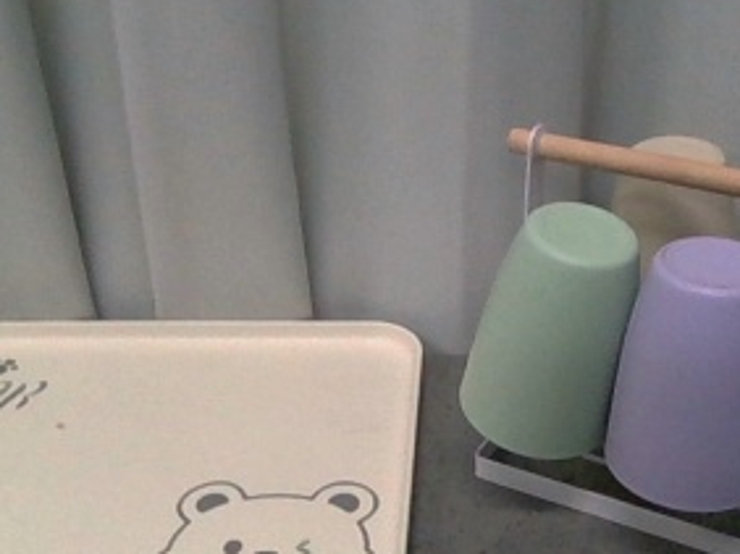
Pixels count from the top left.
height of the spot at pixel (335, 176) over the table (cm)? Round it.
12 cm
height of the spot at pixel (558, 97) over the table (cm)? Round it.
18 cm
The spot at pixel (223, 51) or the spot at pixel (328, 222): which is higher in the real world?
the spot at pixel (223, 51)
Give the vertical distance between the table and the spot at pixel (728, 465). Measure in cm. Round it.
8 cm
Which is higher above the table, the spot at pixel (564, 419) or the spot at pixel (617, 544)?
the spot at pixel (564, 419)
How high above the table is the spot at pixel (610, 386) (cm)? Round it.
10 cm
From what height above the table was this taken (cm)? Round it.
35 cm
